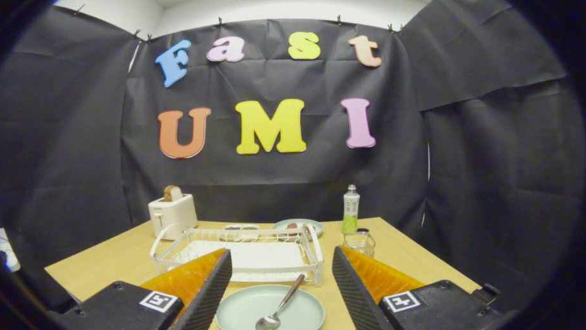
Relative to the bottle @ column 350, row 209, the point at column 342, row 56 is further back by 30.2 centimetres.
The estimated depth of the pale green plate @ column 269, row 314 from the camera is 28.0 centimetres.
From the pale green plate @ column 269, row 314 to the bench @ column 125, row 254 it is 51.4 centimetres.
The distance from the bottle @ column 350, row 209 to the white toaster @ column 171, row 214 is 64.4 centimetres.
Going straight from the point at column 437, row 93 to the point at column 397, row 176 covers 58.2 centimetres.
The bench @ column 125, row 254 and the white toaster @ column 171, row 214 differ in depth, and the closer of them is the bench.
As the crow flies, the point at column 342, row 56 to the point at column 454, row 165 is 91.9 centimetres.
